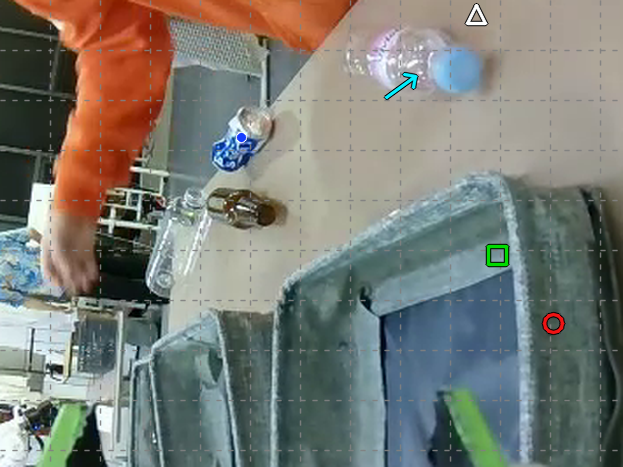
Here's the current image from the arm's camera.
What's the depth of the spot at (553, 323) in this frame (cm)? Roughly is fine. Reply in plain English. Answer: Roughly 28 cm.
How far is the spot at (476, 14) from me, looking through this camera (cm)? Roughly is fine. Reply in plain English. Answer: 46 cm, roughly.
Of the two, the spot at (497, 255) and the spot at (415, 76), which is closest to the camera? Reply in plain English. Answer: The spot at (497, 255) is the nearer one.
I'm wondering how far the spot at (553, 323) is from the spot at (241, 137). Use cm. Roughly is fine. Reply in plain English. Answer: About 64 cm apart.
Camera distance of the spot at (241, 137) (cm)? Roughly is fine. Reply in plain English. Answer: 86 cm from the camera.
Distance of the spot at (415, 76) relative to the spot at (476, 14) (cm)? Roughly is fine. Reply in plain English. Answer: About 7 cm, straight-line.
